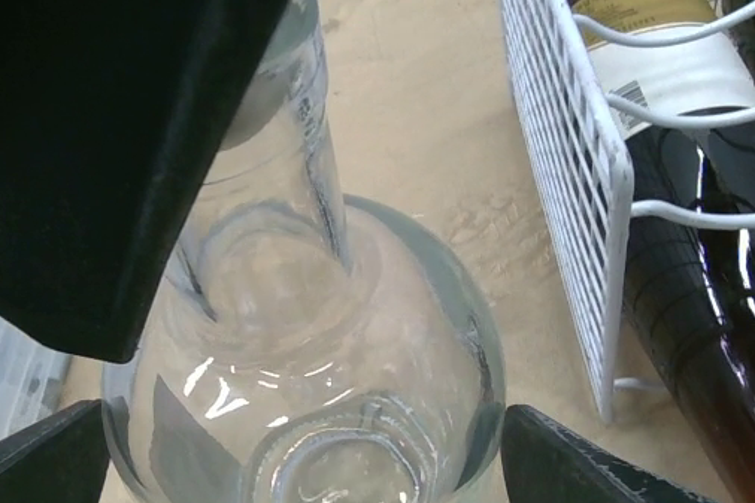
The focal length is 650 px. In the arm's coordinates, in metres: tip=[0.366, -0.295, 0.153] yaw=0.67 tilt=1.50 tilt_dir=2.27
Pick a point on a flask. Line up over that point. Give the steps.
Flask: pixel (303, 418)
Spot straight below the gripper: (304, 416)
Offset right in the image ≈ 0.005 m
Offset up in the image ≈ -0.009 m
Image right, in the arm's axes = (cos(yaw), sin(yaw)) = (cos(0.67), sin(0.67)) = (0.784, 0.621)
Image up, in the arm's axes = (-sin(yaw), cos(yaw)) = (-0.621, 0.784)
Move = offset right × image right + offset up × image up = 0.005 × (0.784, 0.621) + (-0.009) × (-0.621, 0.784) = (0.010, -0.004) m
Target = tip + move = (0.366, -0.295) + (0.010, -0.004) = (0.376, -0.299) m
Distance to move = √(0.010² + (-0.004)²) = 0.011 m
Lined up before moving (within 0.02 m)? 0.011 < 0.02, so yes
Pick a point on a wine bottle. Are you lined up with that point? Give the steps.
Wine bottle: pixel (734, 308)
Spot straight below the gripper: (304, 416)
Offset right in the image ≈ 0.118 m
Offset up in the image ≈ 0.054 m
Image right, in the arm's axes = (cos(yaw), sin(yaw)) = (cos(0.67), sin(0.67)) = (0.784, 0.621)
Image up, in the arm's axes = (-sin(yaw), cos(yaw)) = (-0.621, 0.784)
Move = offset right × image right + offset up × image up = 0.118 × (0.784, 0.621) + 0.054 × (-0.621, 0.784) = (0.059, 0.116) m
Target = tip + move = (0.366, -0.295) + (0.059, 0.116) = (0.425, -0.179) m
Distance to move = √(0.059² + 0.116²) = 0.130 m
Lined up (within 0.02 m)? 0.130 ≥ 0.02, so no
